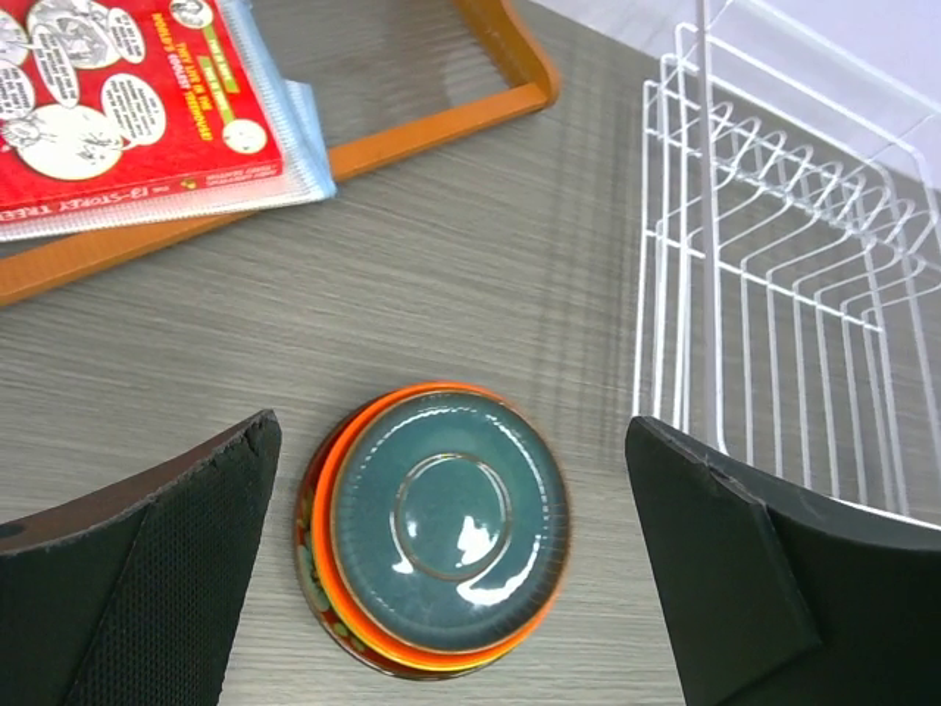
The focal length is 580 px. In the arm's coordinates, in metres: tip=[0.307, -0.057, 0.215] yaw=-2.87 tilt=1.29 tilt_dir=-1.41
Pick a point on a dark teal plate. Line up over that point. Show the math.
Dark teal plate: at (449, 515)
Going straight down, the gripper lands at: (345, 511)
Offset right in the image ≈ 0.055 m
Offset up in the image ≈ 0.000 m
Image right, in the arm's axes = (cos(yaw), sin(yaw)) = (cos(-2.87), sin(-2.87)) = (-0.963, -0.268)
Image up, in the arm's axes = (-sin(yaw), cos(yaw)) = (0.268, -0.963)
Move = offset right * image right + offset up * image up = 0.055 * (-0.963, -0.268) + 0.000 * (0.268, -0.963) = (-0.053, -0.015) m
Target = tip + move = (0.307, -0.057) + (-0.053, -0.015) = (0.254, -0.072) m
Length of the move = sqrt((-0.053)^2 + (-0.015)^2) = 0.055 m
Lined up before the move (within 0.02 m)? 0.055 >= 0.02, so no
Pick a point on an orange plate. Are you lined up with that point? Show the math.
Orange plate: at (358, 621)
Going straight down, the gripper lands at: (345, 511)
Offset right in the image ≈ 0.011 m
Offset up in the image ≈ -0.052 m
Image right, in the arm's axes = (cos(yaw), sin(yaw)) = (cos(-2.87), sin(-2.87)) = (-0.963, -0.268)
Image up, in the arm's axes = (-sin(yaw), cos(yaw)) = (0.268, -0.963)
Move = offset right * image right + offset up * image up = 0.011 * (-0.963, -0.268) + (-0.052) * (0.268, -0.963) = (-0.025, 0.047) m
Target = tip + move = (0.307, -0.057) + (-0.025, 0.047) = (0.282, -0.010) m
Length of the move = sqrt((-0.025)^2 + 0.047^2) = 0.053 m
Lined up (within 0.02 m)? 0.053 >= 0.02, so no
